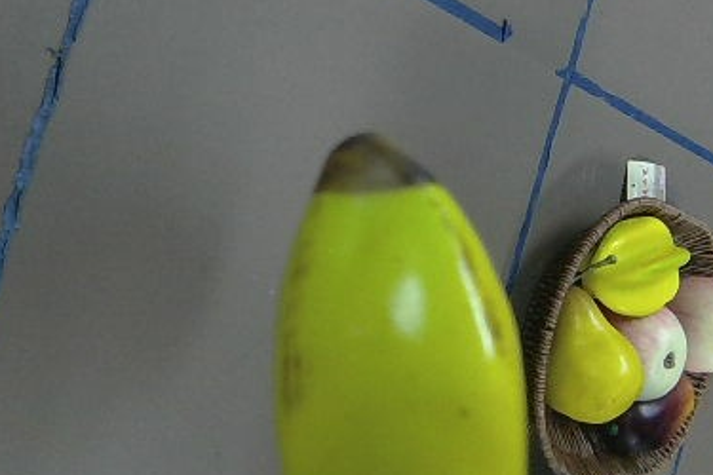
**Tell me the width of the pear at (594, 373) in the real world. Reply in plain English.**
About 6.4cm.

**Estimate the camera's range to the basket. Reply in plain English.**
About 69.5cm from the camera.

